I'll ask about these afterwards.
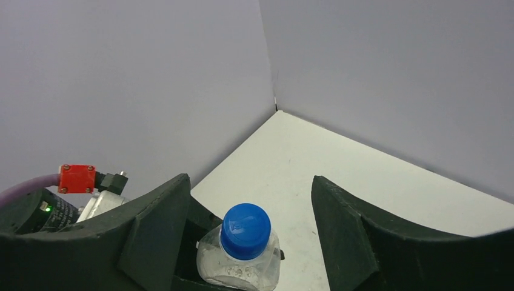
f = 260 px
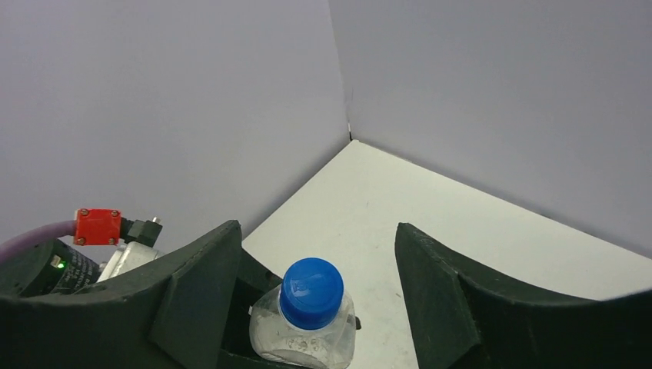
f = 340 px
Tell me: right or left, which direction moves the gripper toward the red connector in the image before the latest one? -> left
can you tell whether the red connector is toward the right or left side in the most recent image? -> left
